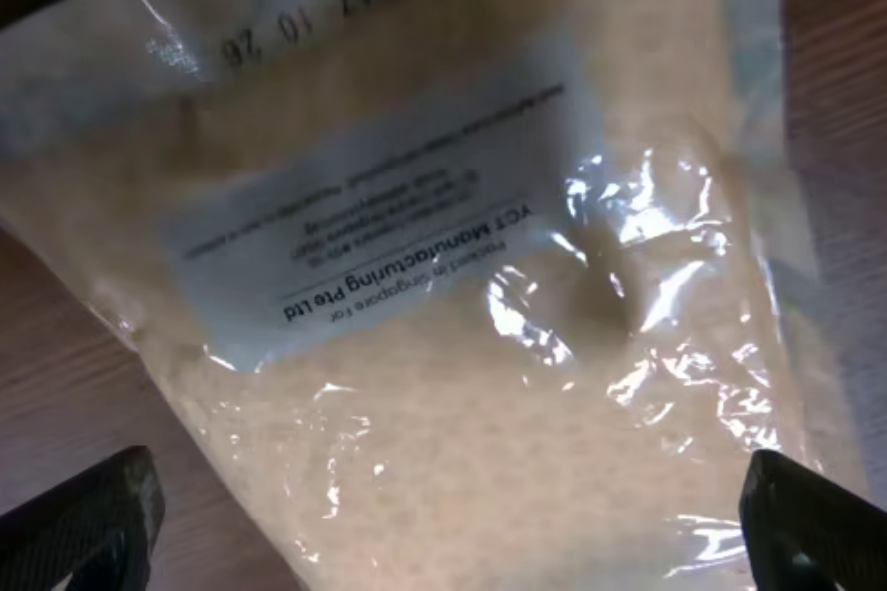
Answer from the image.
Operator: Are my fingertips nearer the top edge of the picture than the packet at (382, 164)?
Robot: no
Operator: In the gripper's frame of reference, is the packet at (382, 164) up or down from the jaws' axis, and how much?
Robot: up: 0.045 m
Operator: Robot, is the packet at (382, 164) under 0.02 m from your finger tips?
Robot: no
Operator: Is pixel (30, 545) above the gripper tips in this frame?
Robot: no
